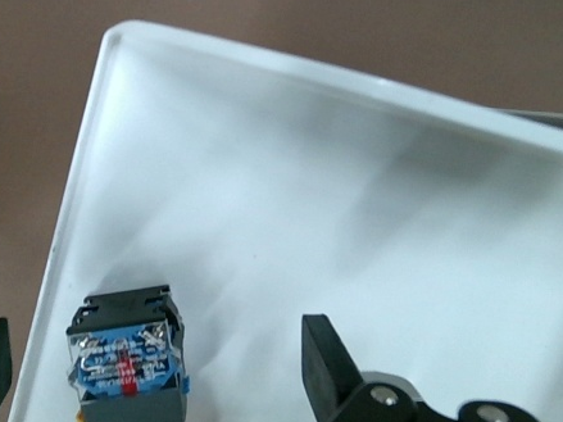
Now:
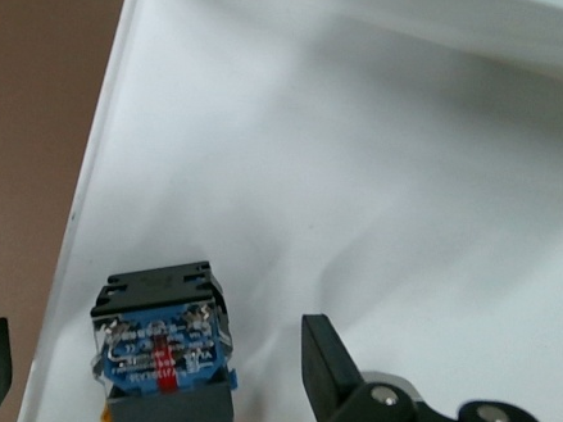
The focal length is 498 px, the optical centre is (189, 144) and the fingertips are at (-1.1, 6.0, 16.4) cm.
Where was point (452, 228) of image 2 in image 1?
[376, 257]
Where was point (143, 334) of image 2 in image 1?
[109, 349]
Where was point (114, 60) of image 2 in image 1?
[87, 119]
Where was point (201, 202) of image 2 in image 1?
[163, 235]
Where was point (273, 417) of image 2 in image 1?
[226, 415]
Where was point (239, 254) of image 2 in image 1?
[194, 279]
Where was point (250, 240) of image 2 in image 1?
[204, 268]
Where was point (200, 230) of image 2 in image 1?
[162, 260]
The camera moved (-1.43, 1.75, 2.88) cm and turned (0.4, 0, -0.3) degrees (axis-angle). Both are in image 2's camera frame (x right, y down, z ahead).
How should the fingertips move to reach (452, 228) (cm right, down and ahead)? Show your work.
In image 1: (376, 257)
Lens distortion: small
Without the rotation = (376, 257) rotated by (-0.4, 0, 0.3) degrees = (376, 262)
Parallax in x = 376 - 452 = -76 px
Pixels from centre = 376 - 189 = 187 px
Depth = (focal length * move right - pixels from centre * move ahead) / parallax = (498 * (-1.43) - 187 * 2.88) / (-76) = (-712.14 - 538.56) / (-76) = -1250.7 / (-76) = 16.5 cm
Right of the camera = (x - centre x) * depth / focal length = (452 - 189) * 16.5 / 498 = 8.7 cm
Down from the camera = (y - centre y) * depth / focal length = (228 - 144) * 16.5 / 498 = 2.8 cm
From the fingertips = (right, down, depth) - fingertips = (8.7, 2.8, 16.5) - (-1.1, 6.0, 16.4) = (9.8, -3.2, 0.1) cm
Between the fingers? no
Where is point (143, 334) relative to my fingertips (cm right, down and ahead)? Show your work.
In image 1: (109, 349)
Lens distortion: small
Without the rotation = (109, 349) rotated by (-0.4, 0, 0.3) degrees = (108, 353)
Parallax in x = 108 - 143 = -35 px
Pixels from centre = 108 - 189 = -81 px
Depth = (focal length * move right - pixels from centre * move ahead) / parallax = (498 * (-1.43) - (-81) * 2.88) / (-35) = (-712.14 - (-233.28)) / (-35) = -478.86 / (-35) = 13.7 cm
Right of the camera = (x - centre x) * depth / focal length = (143 - 189) * 13.7 / 498 = -1.3 cm
Down from the camera = (y - centre y) * depth / focal length = (334 - 144) * 13.7 / 498 = 5.2 cm
From the fingertips = (right, down, depth) - fingertips = (-1.3, 5.2, 13.7) - (-1.1, 6.0, 16.4) = (-0.2, -0.8, -2.7) cm
Between the fingers? maybe
